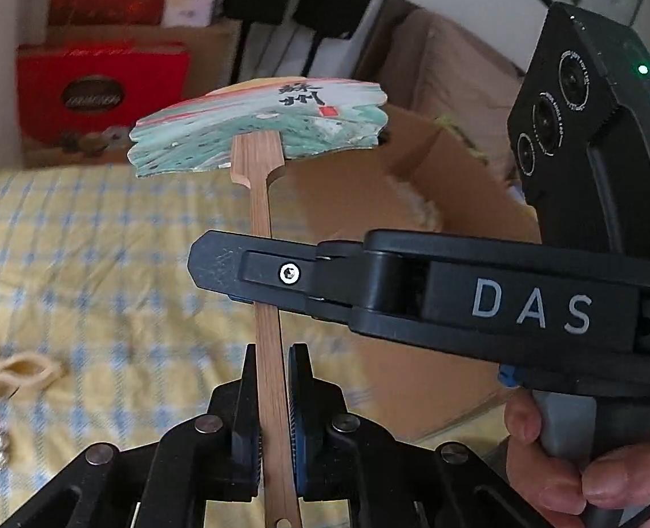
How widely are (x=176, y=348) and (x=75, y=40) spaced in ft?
1.922

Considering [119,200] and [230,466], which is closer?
[230,466]

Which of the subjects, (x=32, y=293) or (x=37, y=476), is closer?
(x=37, y=476)

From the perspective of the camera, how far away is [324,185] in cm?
35.6

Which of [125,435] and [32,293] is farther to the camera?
[32,293]

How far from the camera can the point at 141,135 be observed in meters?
0.164

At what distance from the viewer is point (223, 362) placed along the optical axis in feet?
0.785

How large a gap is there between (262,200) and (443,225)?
1.351 ft

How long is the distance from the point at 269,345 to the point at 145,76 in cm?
57.5

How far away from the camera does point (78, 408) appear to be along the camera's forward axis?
0.566 feet

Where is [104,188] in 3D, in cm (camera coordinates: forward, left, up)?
(30.2, 22.2, 7.9)

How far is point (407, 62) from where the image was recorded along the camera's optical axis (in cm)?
95.8

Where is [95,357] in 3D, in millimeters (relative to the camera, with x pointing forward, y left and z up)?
(200, 156, -66)

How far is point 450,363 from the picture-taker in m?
0.204

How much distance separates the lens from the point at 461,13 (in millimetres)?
1020

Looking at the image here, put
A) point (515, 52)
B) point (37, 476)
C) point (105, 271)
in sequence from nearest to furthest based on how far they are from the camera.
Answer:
point (37, 476) → point (105, 271) → point (515, 52)

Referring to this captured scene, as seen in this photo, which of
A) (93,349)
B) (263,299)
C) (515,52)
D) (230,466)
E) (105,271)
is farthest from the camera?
(515,52)

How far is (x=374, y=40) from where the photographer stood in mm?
1002

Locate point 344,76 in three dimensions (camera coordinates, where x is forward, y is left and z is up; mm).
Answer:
(1127, -87, 662)

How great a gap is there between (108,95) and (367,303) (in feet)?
2.018

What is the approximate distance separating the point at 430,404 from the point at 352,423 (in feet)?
0.517

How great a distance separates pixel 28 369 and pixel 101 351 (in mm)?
58

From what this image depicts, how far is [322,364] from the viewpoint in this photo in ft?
0.898
